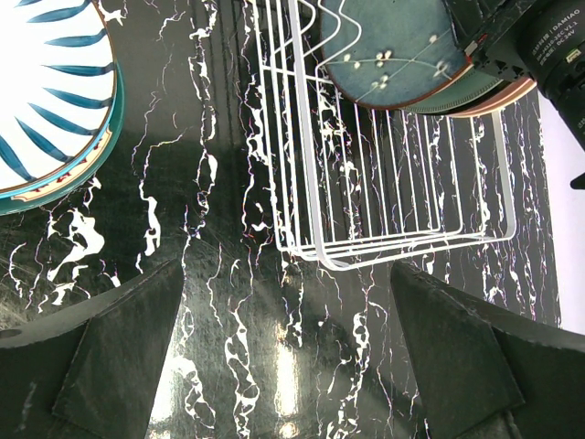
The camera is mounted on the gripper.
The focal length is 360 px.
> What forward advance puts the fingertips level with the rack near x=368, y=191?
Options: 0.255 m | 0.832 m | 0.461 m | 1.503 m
0.255 m
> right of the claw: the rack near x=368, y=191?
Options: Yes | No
Yes
